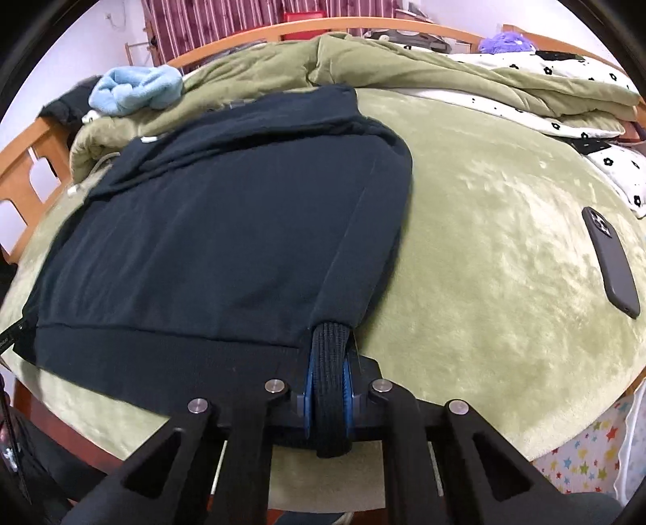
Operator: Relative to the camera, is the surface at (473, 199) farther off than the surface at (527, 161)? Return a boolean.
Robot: False
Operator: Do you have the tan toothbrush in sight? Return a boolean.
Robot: False
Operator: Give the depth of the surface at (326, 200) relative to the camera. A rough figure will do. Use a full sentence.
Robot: The surface at (326, 200) sits 19 cm from the camera.
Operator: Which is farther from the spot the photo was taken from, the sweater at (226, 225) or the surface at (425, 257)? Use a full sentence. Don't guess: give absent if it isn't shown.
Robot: Checking the sweater at (226, 225) against the surface at (425, 257), the farther from the camera turns out to be the sweater at (226, 225).
